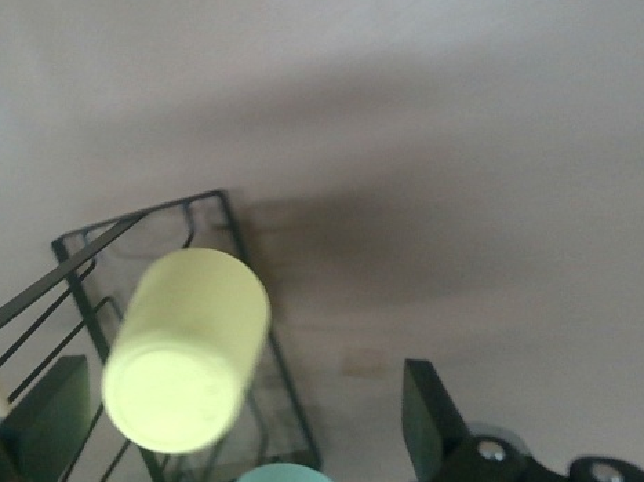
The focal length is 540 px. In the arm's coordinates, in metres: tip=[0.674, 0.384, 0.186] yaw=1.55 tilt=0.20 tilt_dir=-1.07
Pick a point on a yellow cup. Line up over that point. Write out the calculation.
Yellow cup: at (188, 353)
Spot straight below the gripper: (316, 208)
Error right in the image ≈ -0.033 m
Error up in the image ≈ -0.016 m
Image right, in the arm's axes = (cos(yaw), sin(yaw)) = (cos(1.55), sin(1.55)) = (0.021, 1.000)
Image up, in the arm's axes = (-sin(yaw), cos(yaw)) = (-1.000, 0.021)
Move = error right × image right + error up × image up = -0.033 × (0.021, 1.000) + (-0.016) × (-1.000, 0.021) = (0.015, -0.033) m
Goal = tip + move = (0.674, 0.384) + (0.015, -0.033) = (0.689, 0.351) m
Length of the move = √(0.015² + (-0.033)²) = 0.036 m
Lined up already (within 0.02 m)? 0.036 ≥ 0.02, so no
